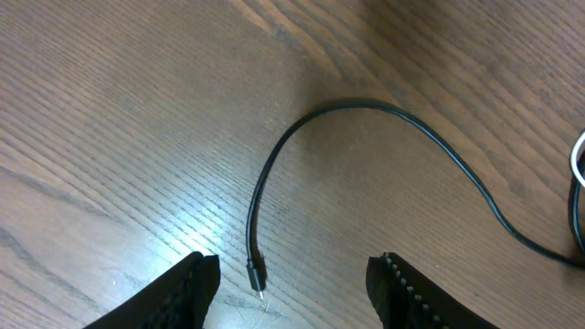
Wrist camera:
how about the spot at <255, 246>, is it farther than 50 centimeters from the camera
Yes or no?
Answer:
no
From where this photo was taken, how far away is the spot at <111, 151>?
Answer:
21.9 centimeters
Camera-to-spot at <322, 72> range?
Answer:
22.2 centimeters
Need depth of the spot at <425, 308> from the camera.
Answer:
6.3 centimeters
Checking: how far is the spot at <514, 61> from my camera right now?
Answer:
22.8 centimeters
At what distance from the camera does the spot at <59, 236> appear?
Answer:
22.3 centimeters
